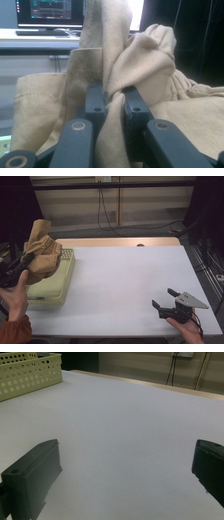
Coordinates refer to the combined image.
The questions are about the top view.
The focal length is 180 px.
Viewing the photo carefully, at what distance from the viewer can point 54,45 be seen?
51.80 inches

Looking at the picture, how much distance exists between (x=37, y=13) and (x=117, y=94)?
1.661 m

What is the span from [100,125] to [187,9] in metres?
1.527

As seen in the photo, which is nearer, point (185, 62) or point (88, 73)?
point (88, 73)

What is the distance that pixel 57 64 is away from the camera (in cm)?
143.4

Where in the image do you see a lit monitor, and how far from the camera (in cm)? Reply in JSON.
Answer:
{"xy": [47, 6], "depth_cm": 151.8}

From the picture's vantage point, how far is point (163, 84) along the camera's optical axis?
13.3cm

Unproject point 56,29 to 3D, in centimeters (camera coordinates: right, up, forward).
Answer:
(-51.3, 49.7, 164.4)

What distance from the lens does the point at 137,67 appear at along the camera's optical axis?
0.112m

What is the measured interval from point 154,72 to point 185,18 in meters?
1.477

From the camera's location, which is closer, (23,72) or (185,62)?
(23,72)

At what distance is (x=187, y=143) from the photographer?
0.210ft

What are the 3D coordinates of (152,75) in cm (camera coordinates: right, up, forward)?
(2.6, 0.5, 12.1)

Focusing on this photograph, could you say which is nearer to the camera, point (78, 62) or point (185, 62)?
point (78, 62)

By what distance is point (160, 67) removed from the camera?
0.393ft

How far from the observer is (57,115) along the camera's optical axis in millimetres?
130

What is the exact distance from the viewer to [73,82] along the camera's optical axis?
0.411ft

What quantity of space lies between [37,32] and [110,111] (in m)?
1.575
